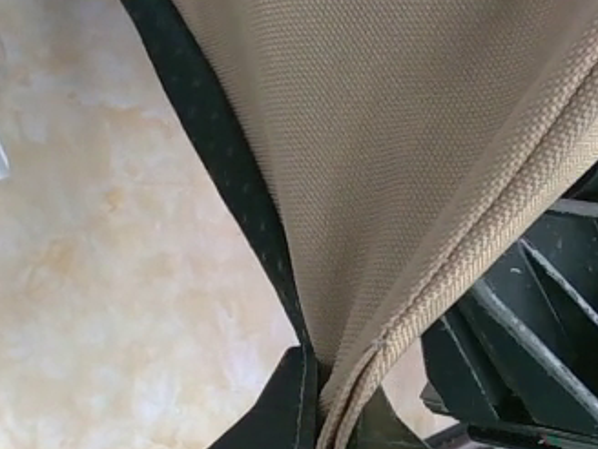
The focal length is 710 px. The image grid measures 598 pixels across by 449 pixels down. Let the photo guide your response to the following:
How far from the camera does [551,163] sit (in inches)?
3.78

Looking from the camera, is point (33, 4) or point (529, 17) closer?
point (529, 17)

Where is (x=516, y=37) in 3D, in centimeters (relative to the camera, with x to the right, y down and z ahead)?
(3.2, -2.7, 10.5)

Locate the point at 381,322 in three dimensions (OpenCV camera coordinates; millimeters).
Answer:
(12, 14, 101)

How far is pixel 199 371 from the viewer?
1.433 feet

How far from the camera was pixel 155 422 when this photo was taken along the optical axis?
0.408 metres

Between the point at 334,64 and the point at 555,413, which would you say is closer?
the point at 334,64

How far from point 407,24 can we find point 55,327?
1.012ft

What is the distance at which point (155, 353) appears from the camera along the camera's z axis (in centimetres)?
41.5

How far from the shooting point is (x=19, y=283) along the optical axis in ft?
1.190

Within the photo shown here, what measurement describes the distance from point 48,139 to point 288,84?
0.980 ft

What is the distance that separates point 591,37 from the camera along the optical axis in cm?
9.0

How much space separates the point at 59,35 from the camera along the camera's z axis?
40.3 centimetres

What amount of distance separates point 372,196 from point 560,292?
3.41 inches

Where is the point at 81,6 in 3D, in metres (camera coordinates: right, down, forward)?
(-0.123, -0.123, 0.417)

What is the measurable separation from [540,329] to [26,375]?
0.274 metres

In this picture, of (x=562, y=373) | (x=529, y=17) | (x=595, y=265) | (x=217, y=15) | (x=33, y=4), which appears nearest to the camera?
(x=529, y=17)

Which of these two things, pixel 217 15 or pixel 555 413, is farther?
pixel 555 413

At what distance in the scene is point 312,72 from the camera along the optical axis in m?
0.119

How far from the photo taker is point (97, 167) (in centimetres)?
40.7

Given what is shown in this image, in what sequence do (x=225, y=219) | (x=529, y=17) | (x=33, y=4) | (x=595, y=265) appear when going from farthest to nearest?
(x=225, y=219)
(x=33, y=4)
(x=595, y=265)
(x=529, y=17)

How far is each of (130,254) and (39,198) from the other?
6.1 cm

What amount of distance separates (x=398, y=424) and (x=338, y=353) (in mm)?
18
